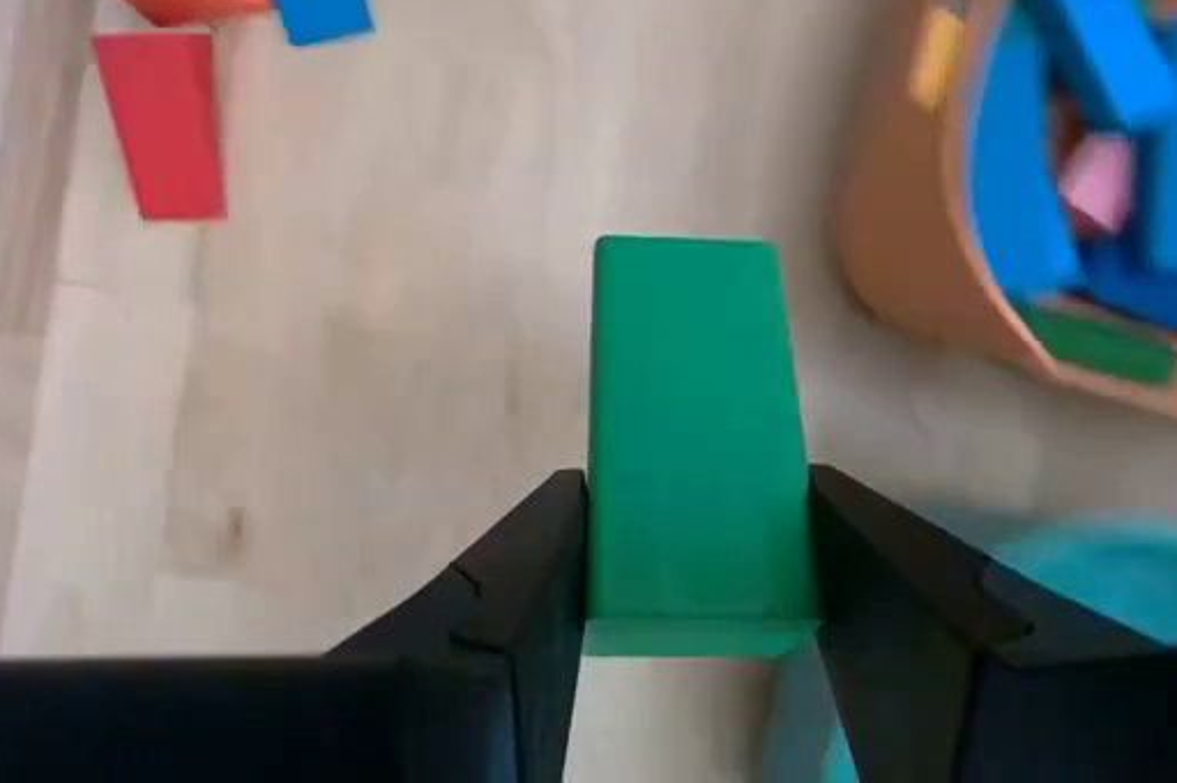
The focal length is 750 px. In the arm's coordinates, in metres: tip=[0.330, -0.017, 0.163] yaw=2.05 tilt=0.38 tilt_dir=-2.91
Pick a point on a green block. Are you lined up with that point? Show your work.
Green block: at (689, 434)
Where the gripper would land: (694, 499)
Error right in the image ≈ -0.002 m
Error up in the image ≈ 0.010 m
Image right, in the arm's axes = (cos(yaw), sin(yaw)) = (cos(2.05), sin(2.05)) = (-0.461, 0.887)
Image up, in the arm's axes = (-sin(yaw), cos(yaw)) = (-0.887, -0.461)
Move = error right · image right + error up · image up = -0.002 · (-0.461, 0.887) + 0.010 · (-0.887, -0.461) = (-0.008, -0.006) m
New position = tip + move = (0.330, -0.017) + (-0.008, -0.006) = (0.322, -0.023) m
Length of the move = √((-0.008)² + (-0.006)²) = 0.010 m
Lined up (within 0.02 m)? 0.010 < 0.02, so yes
